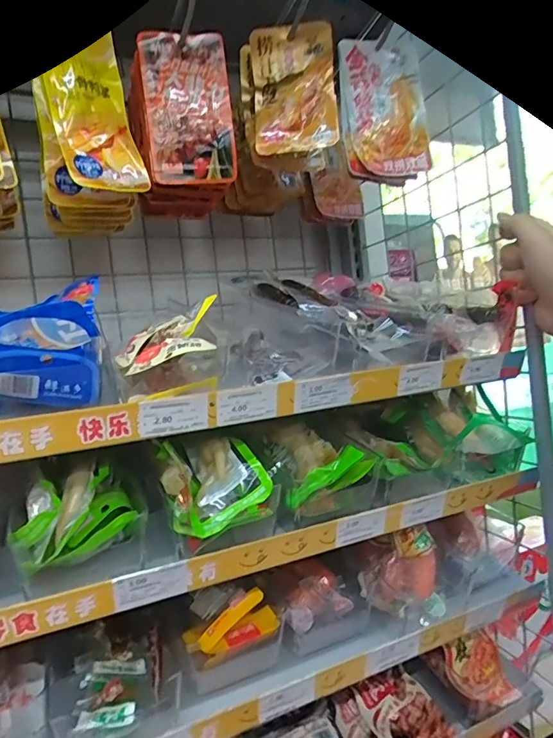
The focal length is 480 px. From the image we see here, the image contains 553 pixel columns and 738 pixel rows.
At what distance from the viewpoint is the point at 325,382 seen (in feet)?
1.354

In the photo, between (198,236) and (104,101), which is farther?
(198,236)

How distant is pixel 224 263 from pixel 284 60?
28.9 centimetres

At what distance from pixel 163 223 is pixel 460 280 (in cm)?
98.2

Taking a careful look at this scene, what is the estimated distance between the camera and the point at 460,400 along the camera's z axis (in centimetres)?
58.5

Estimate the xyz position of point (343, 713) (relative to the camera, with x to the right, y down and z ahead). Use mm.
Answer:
(70, 359, 498)

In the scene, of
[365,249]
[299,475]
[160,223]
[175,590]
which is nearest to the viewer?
[175,590]

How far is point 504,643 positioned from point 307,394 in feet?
2.767

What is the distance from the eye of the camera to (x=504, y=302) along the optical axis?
1.697 feet

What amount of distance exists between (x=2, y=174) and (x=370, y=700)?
24.97 inches

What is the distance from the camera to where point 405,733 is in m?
0.487

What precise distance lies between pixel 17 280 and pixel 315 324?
41.4 centimetres

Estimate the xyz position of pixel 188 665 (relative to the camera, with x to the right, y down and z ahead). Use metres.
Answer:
(-0.074, 0.250, 0.403)

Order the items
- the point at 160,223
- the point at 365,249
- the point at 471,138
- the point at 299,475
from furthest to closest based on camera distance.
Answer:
the point at 365,249 > the point at 160,223 > the point at 471,138 > the point at 299,475

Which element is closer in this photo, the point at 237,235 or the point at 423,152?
the point at 423,152

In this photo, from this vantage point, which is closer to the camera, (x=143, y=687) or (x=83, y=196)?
(x=143, y=687)

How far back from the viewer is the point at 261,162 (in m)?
0.529

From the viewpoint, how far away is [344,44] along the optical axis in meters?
0.551

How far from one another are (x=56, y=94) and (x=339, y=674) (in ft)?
1.917

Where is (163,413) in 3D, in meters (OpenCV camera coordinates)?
(-0.086, 0.034, 0.364)

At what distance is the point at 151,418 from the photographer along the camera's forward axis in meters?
0.360

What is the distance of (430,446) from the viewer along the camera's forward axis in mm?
539

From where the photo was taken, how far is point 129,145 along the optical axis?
48.2 cm
